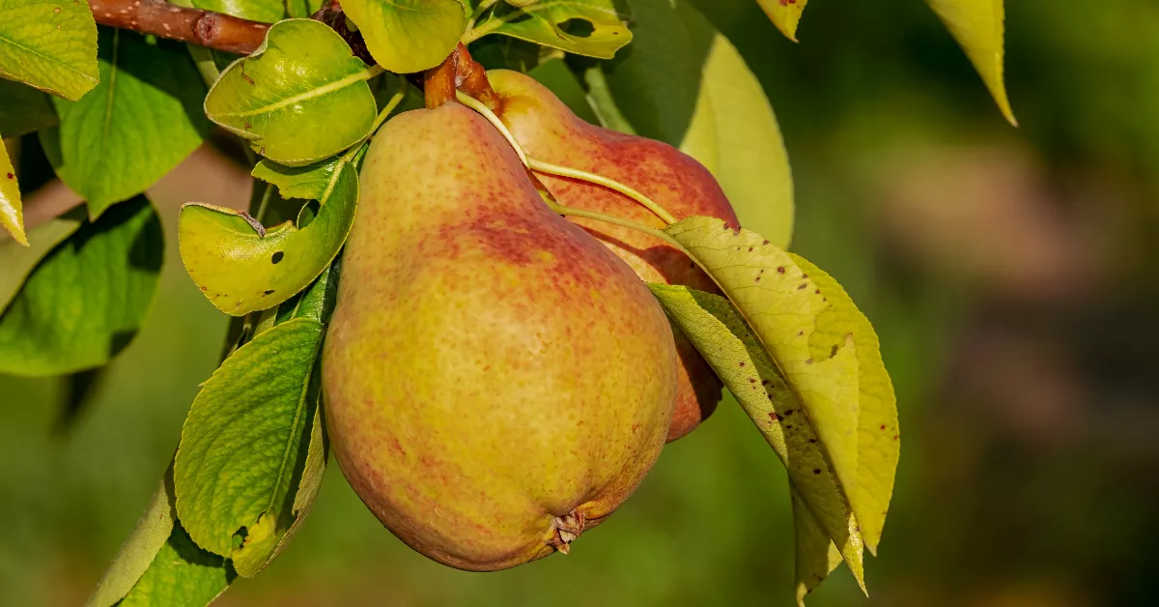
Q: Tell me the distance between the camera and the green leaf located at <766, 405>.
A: Close to 392 mm.
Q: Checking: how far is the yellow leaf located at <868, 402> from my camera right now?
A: Its depth is about 367 mm.
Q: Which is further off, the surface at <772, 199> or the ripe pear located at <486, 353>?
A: The surface at <772, 199> sits farther back.
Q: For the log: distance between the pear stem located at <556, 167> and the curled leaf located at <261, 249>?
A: Close to 70 mm.
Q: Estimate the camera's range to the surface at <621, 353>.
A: About 366 mm from the camera.
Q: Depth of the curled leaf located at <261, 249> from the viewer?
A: 380 mm or so.
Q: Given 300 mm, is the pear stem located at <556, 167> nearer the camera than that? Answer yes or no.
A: No.
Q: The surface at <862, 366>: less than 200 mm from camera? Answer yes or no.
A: No.
